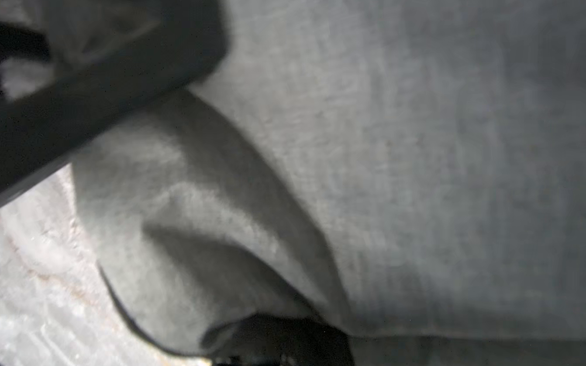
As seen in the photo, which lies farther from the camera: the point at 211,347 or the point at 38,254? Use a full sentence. Of the point at 211,347 and the point at 38,254, the camera is farther from the point at 38,254.
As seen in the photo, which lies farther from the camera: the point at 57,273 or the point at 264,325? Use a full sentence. Of the point at 57,273 and the point at 264,325, the camera is farther from the point at 57,273.
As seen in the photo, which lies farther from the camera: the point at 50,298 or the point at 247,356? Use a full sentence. Of the point at 50,298 and the point at 247,356, the camera is farther from the point at 50,298.
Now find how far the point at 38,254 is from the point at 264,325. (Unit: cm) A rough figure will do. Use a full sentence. The estimated distance from the point at 38,254 to the point at 264,325 is 15 cm.
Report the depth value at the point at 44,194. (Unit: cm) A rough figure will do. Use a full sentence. The distance between the lens and the point at 44,194 is 15 cm.
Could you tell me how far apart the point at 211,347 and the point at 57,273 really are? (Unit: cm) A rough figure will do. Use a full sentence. Measured point to point, the point at 211,347 and the point at 57,273 are 11 cm apart.
